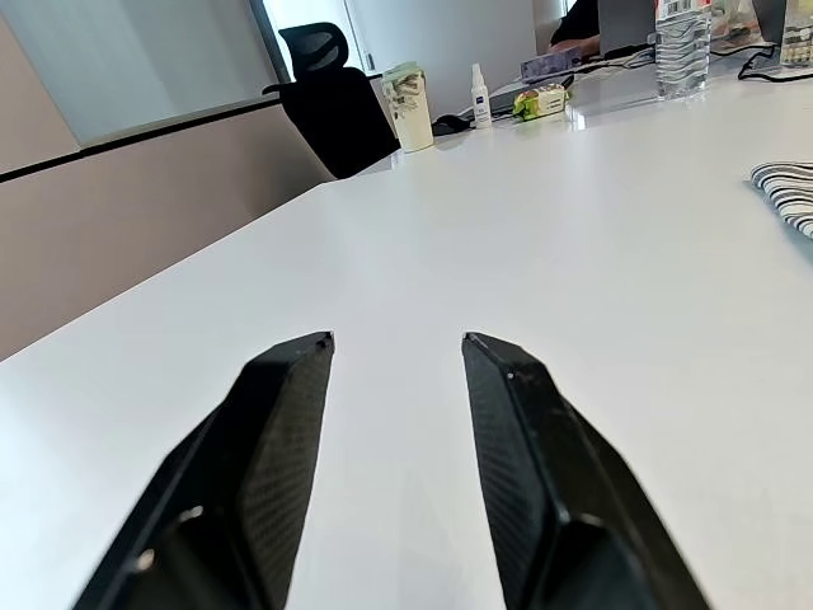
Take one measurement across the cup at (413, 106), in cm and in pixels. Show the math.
True span ~ 7.5 cm
Endpoints: (390, 109), (427, 105)
Span in the image = sqrt((427 - 390)**2 + (109 - 105)**2) = 37 px
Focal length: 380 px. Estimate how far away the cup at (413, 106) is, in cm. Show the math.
Depth = focal length * true span / span in the image = 380 * 7.5 / 37 = 77.0 cm
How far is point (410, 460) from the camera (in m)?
0.16
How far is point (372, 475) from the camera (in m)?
0.16
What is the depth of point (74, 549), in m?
0.18
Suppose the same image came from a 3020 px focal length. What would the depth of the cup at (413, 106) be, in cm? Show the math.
Depth = focal length * true span / span in the image = 3020 * 7.5 / 37 = 612.2 cm
